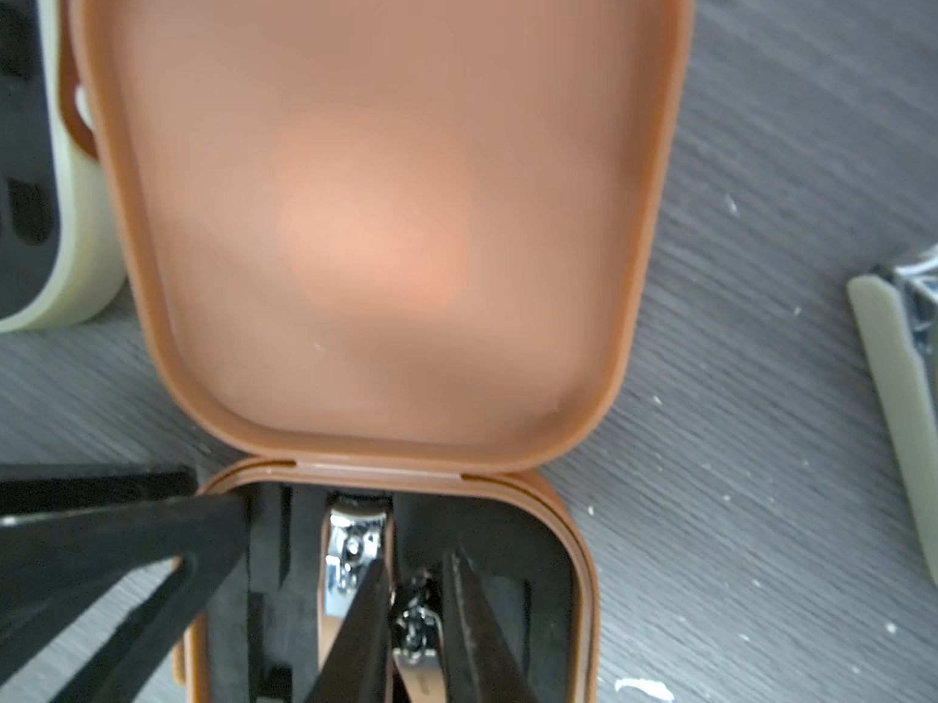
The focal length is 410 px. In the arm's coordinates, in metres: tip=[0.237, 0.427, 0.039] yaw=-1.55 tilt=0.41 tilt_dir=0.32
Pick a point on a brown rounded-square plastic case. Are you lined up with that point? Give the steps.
Brown rounded-square plastic case: pixel (383, 155)
Going straight down, the gripper lands at: (436, 565)
Gap right in the image ≈ -0.009 m
Gap up in the image ≈ 0.084 m
Image right, in the arm's axes = (cos(yaw), sin(yaw)) = (cos(-1.55), sin(-1.55)) = (0.021, -1.000)
Image up, in the arm's axes = (-sin(yaw), cos(yaw)) = (1.000, 0.021)
Move = gap right × image right + gap up × image up = -0.009 × (0.021, -1.000) + 0.084 × (1.000, 0.021) = (0.084, 0.011) m
Goal = tip + move = (0.237, 0.427) + (0.084, 0.011) = (0.321, 0.438) m
Length of the move = √(0.084² + 0.011²) = 0.085 m
Lined up (within 0.02 m)? 0.085 ≥ 0.02, so no
